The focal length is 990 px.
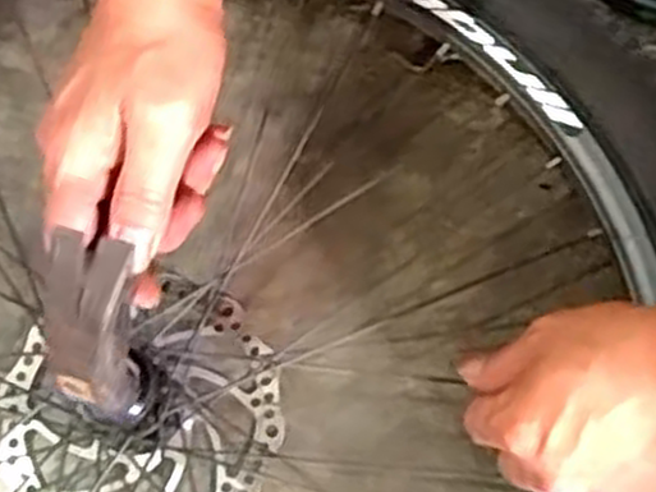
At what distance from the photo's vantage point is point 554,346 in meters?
0.426

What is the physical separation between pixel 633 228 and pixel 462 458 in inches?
6.01

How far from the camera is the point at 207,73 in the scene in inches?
15.38

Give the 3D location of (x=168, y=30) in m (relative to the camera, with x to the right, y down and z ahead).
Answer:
(-0.062, -0.084, 0.386)

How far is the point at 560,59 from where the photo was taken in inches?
21.24

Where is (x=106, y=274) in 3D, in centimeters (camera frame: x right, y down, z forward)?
(-8.1, 1.0, 36.2)

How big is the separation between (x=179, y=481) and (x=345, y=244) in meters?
0.162

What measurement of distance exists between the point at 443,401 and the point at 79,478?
201 millimetres

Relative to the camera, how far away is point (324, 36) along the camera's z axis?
24.41 inches

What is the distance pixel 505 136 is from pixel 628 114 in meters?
0.089

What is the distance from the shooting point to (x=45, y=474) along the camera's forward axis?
0.526m

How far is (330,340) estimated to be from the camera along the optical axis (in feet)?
1.815

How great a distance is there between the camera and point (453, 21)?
1.816ft

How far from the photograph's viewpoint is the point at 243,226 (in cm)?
57.7

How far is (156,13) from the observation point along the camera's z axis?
0.386m

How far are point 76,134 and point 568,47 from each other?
0.925 ft

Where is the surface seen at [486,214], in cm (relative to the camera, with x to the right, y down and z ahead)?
(9.3, -1.9, 58.3)

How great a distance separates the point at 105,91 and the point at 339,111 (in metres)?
0.244
